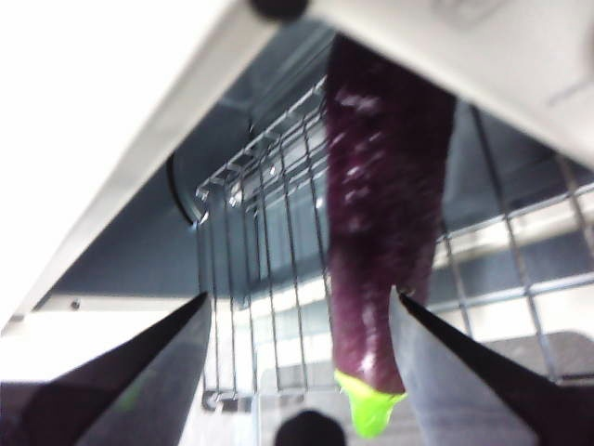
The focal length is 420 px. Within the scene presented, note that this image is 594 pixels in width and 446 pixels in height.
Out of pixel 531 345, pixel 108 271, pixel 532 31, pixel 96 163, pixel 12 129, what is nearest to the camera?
pixel 532 31

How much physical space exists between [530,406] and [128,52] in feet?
0.295

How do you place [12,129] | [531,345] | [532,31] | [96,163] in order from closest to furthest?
[532,31] < [96,163] < [12,129] < [531,345]

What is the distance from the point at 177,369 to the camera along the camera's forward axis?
0.101 metres

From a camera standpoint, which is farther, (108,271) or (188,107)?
(108,271)

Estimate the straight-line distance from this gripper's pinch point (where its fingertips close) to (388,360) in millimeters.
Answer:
37

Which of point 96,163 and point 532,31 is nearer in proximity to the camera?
point 532,31

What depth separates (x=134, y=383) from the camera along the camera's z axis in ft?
0.263

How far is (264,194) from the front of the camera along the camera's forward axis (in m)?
0.348

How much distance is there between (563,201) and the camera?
16.0cm

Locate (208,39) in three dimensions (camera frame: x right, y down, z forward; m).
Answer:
(-0.015, -0.028, 0.065)

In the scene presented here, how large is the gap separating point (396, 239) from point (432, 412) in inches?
2.11

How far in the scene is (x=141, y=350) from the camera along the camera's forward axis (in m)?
0.091

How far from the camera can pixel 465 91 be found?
72 mm

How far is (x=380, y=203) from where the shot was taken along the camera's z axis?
135 millimetres

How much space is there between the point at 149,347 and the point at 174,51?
0.201ft

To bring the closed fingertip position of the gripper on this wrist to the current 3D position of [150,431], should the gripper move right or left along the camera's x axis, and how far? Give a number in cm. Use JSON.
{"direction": "left", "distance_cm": 3.2}

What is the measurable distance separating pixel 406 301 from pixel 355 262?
0.025 metres

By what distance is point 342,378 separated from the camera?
153mm

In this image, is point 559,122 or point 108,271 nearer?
point 559,122

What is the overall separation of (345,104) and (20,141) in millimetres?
94

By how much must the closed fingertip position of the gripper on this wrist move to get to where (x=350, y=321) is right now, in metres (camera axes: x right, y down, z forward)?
(0.016, 0.009, 0.012)

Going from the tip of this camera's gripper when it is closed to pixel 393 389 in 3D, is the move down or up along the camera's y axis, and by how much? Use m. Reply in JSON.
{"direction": "down", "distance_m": 0.032}

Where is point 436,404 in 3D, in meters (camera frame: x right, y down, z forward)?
(0.031, 0.043, 0.100)

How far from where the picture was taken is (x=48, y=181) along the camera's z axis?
0.372 ft

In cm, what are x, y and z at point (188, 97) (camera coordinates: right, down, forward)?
(-2.2, -2.3, 7.9)
